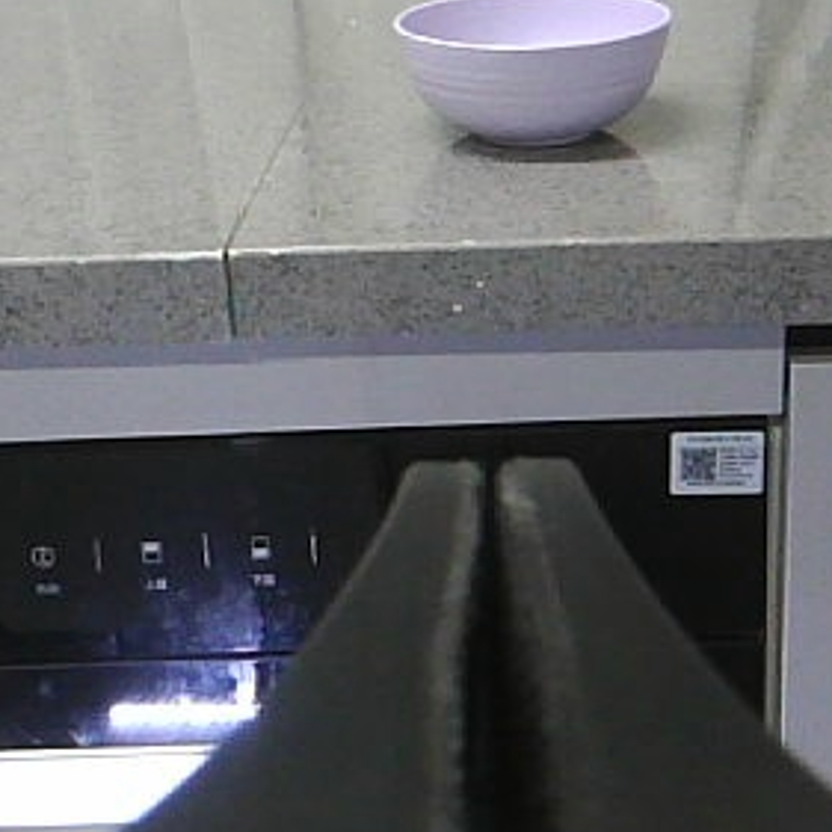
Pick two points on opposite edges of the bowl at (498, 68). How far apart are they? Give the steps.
True size ≈ 11.4 cm
Edge pixels: (410, 68), (655, 68)
Size in the image = 655 - 410 = 245 px
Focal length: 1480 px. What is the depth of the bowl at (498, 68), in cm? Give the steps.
Distance = focal length * true size / size in the image = 1480 * 11.4 / 245 = 68.9 cm
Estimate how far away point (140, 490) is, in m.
0.64
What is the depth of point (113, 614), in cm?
66.2
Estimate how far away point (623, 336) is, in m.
0.61
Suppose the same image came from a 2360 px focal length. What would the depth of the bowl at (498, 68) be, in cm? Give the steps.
Distance = focal length * true size / size in the image = 2360 * 11.4 / 245 = 109.8 cm
